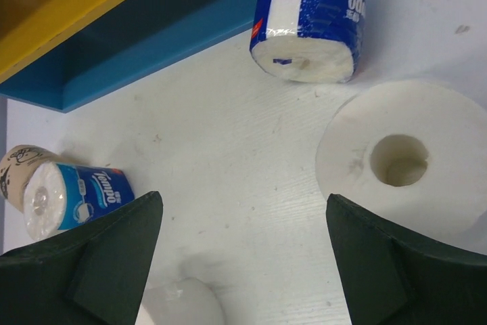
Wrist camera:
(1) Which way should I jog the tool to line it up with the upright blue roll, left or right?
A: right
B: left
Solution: B
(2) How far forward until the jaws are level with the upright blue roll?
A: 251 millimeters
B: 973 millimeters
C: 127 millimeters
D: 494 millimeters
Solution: C
